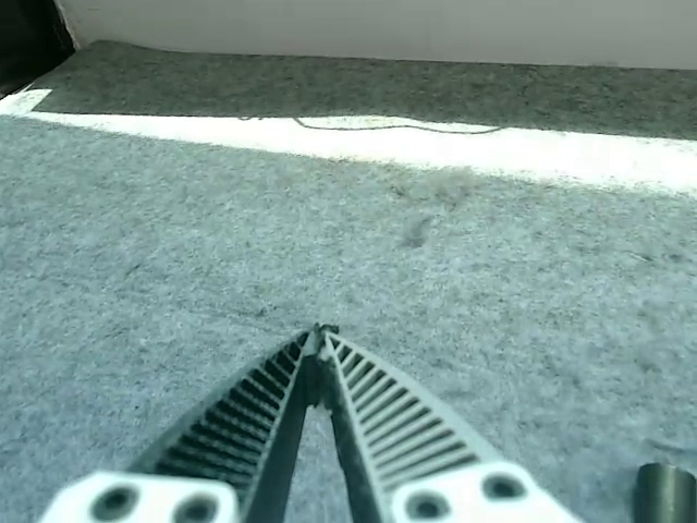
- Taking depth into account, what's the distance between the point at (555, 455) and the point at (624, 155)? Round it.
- 0.21 meters.
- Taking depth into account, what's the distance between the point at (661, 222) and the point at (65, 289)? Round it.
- 0.34 meters.
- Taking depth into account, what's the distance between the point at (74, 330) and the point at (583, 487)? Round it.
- 0.25 meters.
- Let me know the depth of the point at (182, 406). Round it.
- 0.22 meters.
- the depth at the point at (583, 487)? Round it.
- 0.18 meters.
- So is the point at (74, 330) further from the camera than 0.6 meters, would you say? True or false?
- False.
